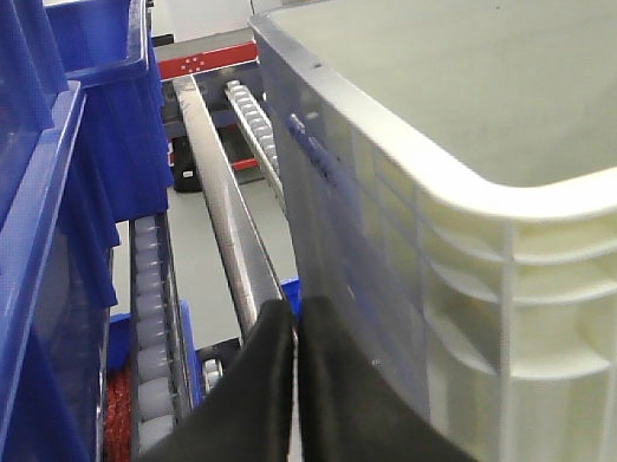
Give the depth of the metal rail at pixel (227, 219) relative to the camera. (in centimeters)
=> The depth is 57.3 centimeters.
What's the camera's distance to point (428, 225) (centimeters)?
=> About 17.5 centimeters.
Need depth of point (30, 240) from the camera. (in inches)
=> Close to 10.4 inches.
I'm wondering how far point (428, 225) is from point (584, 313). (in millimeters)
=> About 50 millimeters, straight-line.
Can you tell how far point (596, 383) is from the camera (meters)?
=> 0.187 meters, roughly.
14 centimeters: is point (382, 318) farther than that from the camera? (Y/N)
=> Y.
